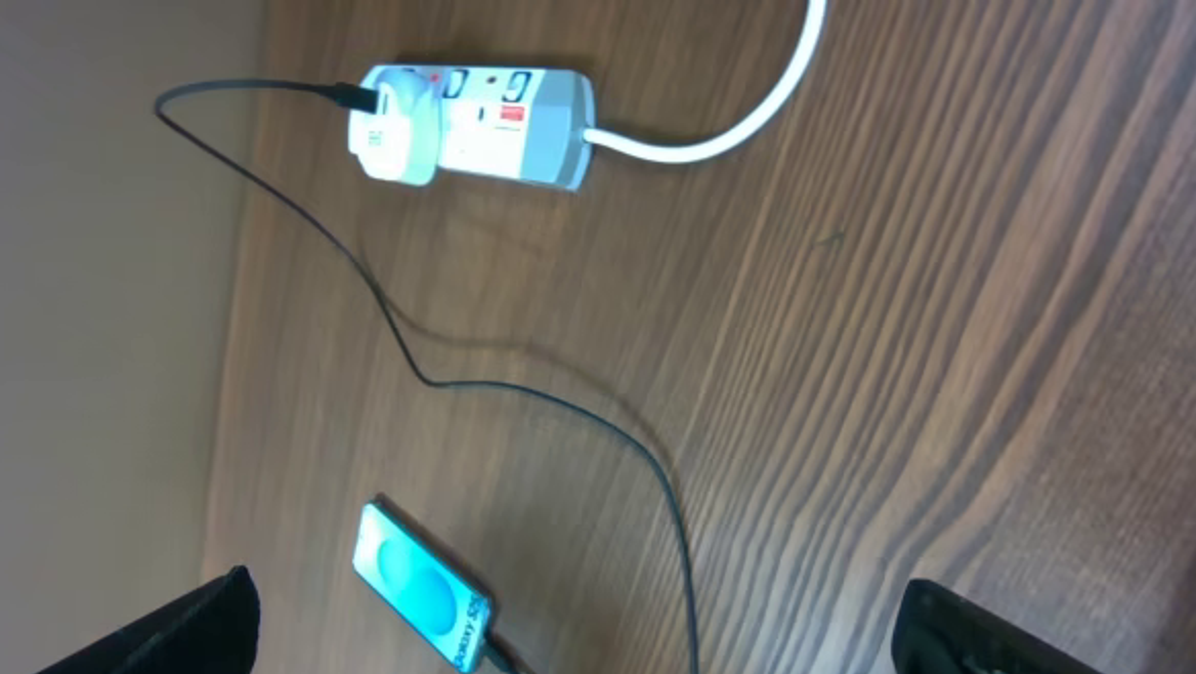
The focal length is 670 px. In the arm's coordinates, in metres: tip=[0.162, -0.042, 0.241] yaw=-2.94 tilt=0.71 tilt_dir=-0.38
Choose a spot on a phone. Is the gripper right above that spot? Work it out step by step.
Phone: pixel (410, 570)
Spot straight below the gripper: (904, 417)
Error right in the image ≈ -0.337 m
Error up in the image ≈ -0.146 m
Image right, in the arm's axes = (cos(yaw), sin(yaw)) = (cos(-2.94), sin(-2.94)) = (-0.980, -0.200)
Image up, in the arm's axes = (-sin(yaw), cos(yaw)) = (0.200, -0.980)
Move = error right × image right + error up × image up = -0.337 × (-0.980, -0.200) + (-0.146) × (0.200, -0.980) = (0.301, 0.210) m
Target = tip + move = (0.162, -0.042) + (0.301, 0.210) = (0.463, 0.168) m
Distance to move = √(0.301² + 0.210²) = 0.367 m
Lined up (within 0.02 m)? 0.367 ≥ 0.02, so no
